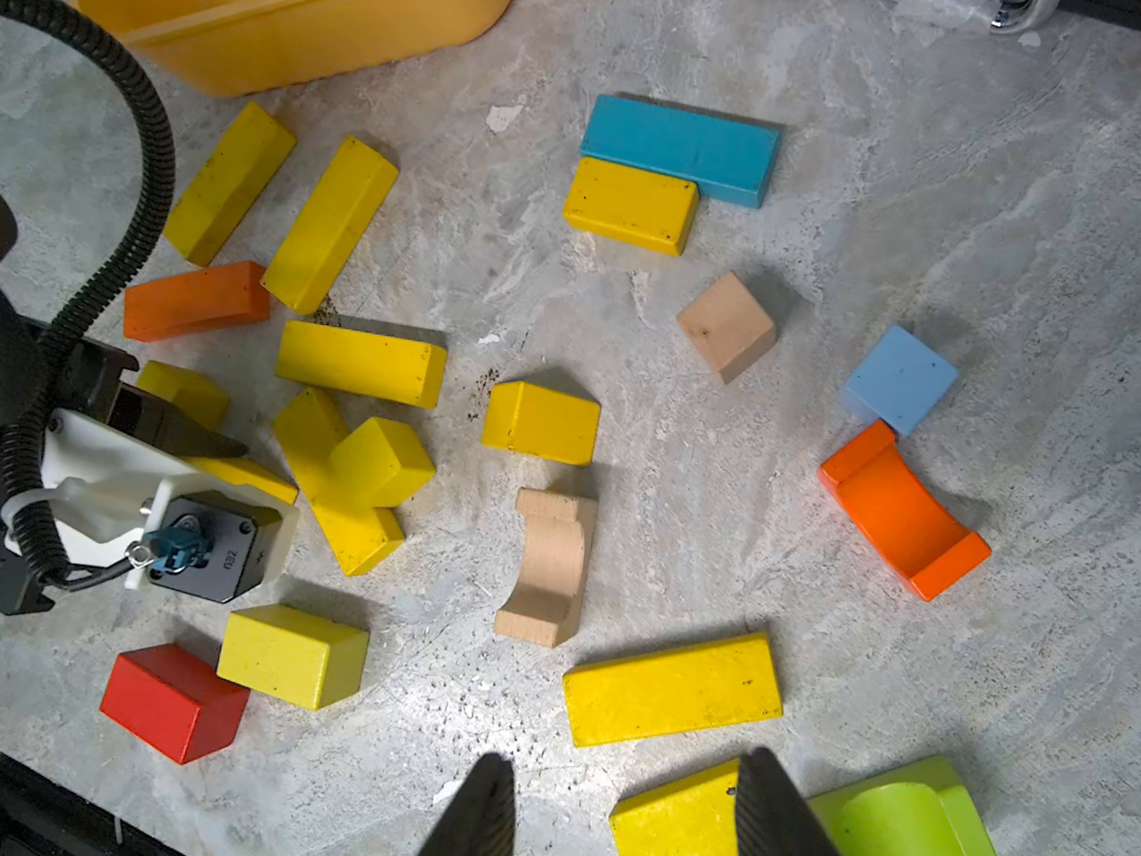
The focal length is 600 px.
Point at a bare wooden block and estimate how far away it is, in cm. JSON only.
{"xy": [539, 614], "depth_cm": 26.1}
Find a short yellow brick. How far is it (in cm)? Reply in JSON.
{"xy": [294, 655], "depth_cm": 27.9}
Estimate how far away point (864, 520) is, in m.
0.246
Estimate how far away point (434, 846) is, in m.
0.073
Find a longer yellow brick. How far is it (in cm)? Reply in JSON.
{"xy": [706, 685], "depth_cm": 25.2}
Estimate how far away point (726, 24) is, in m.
0.298
